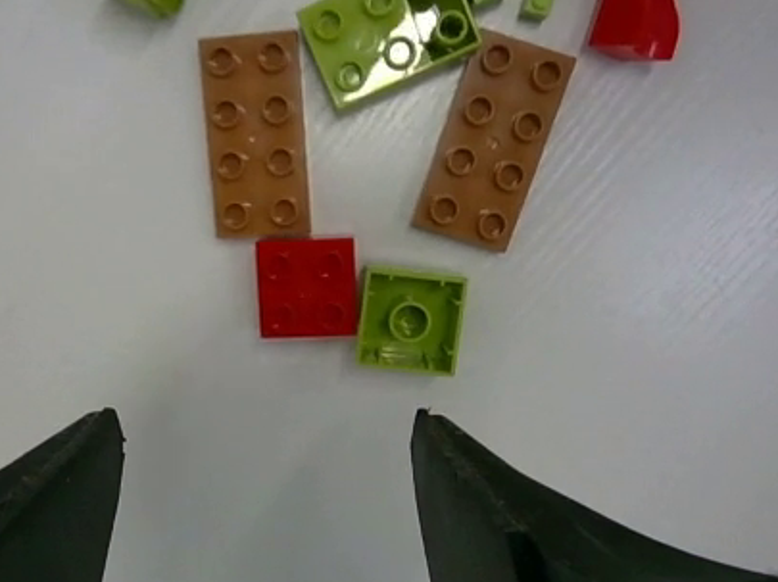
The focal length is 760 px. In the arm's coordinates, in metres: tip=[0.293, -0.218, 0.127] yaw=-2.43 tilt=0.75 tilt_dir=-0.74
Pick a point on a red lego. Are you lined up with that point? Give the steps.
Red lego: pixel (304, 275)
Spot straight below the gripper: (313, 345)
Offset right in the image ~ 0.000 m
Offset up in the image ~ 0.025 m
Image right, in the arm's axes = (cos(yaw), sin(yaw)) = (cos(-2.43), sin(-2.43)) = (-0.757, -0.653)
Image up, in the arm's axes = (-sin(yaw), cos(yaw)) = (0.653, -0.757)
Move = offset right * image right + offset up * image up = 0.000 * (-0.757, -0.653) + 0.025 * (0.653, -0.757) = (0.016, -0.019) m
Goal = tip + move = (0.293, -0.218) + (0.016, -0.019) = (0.309, -0.237) m
Length of the move = sqrt(0.016**2 + (-0.019)**2) = 0.025 m
Lined up (within 0.02 m)? 0.025 >= 0.02, so no
